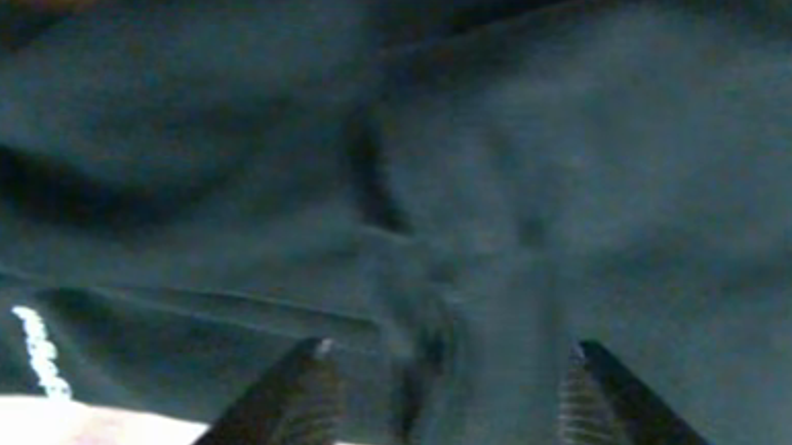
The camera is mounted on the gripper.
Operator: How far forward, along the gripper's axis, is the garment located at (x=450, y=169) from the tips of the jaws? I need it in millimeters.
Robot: 96
